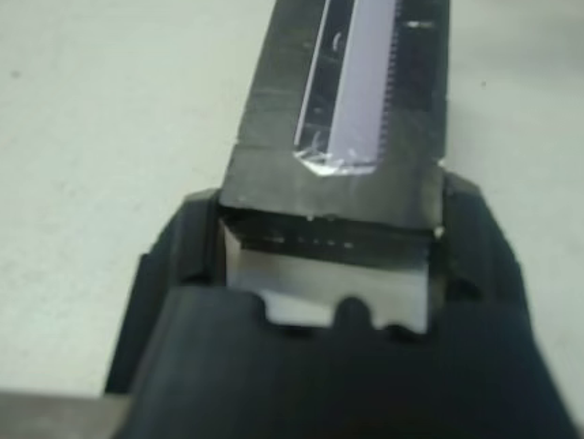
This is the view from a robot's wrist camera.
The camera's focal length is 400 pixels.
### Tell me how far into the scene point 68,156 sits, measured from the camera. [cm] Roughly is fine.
It's 17cm away.

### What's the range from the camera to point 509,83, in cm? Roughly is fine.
Approximately 22cm.

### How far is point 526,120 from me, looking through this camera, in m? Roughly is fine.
About 0.20m.

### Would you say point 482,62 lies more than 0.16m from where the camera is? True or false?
true

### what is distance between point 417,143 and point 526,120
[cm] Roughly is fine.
The distance is about 13cm.

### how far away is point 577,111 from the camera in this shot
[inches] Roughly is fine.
Its depth is about 8in.

